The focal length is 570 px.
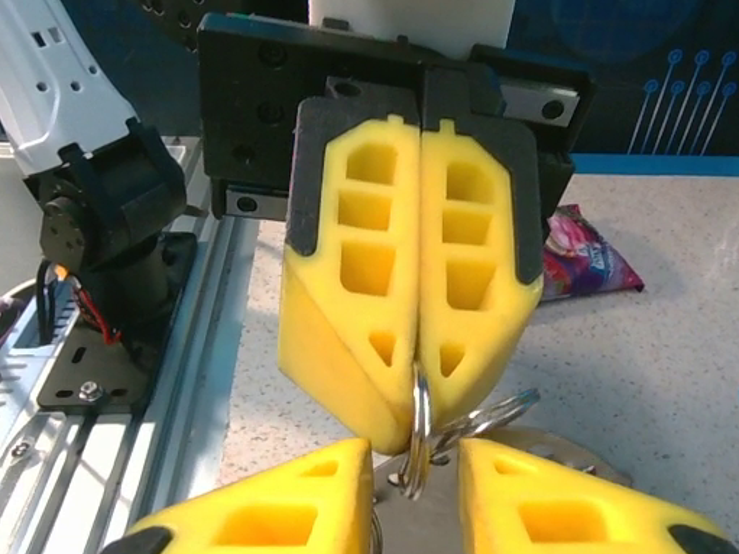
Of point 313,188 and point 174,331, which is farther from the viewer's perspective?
point 174,331

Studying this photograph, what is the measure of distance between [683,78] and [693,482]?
0.544 meters

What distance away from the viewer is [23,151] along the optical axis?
34.6 centimetres

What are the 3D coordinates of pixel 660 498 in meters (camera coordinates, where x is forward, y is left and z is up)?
(0.352, -0.186, -0.141)

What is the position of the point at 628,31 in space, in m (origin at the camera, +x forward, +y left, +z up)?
(0.647, -0.311, 0.295)

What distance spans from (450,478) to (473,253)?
0.285 m

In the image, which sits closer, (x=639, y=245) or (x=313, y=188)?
(x=313, y=188)

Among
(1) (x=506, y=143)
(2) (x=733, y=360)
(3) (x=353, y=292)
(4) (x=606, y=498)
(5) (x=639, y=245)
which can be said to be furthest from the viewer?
(5) (x=639, y=245)

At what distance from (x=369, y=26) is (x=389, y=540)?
0.285 metres

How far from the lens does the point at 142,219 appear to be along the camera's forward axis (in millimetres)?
378

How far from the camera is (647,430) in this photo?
1.286ft

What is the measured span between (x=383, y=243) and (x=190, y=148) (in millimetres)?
636

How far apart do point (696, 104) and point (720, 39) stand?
0.281ft

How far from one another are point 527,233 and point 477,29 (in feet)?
0.205

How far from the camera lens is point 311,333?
10.5 centimetres

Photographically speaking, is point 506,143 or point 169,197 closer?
point 506,143

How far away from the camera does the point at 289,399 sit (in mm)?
405

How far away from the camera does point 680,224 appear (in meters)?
0.604

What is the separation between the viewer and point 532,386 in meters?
0.420

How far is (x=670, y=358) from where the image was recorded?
0.446 m

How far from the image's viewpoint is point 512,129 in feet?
0.407

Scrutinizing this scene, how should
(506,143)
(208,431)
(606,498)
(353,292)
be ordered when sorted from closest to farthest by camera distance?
1. (606,498)
2. (353,292)
3. (506,143)
4. (208,431)

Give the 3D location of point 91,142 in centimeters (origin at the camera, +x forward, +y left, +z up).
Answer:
(35.5, 17.0, 8.3)
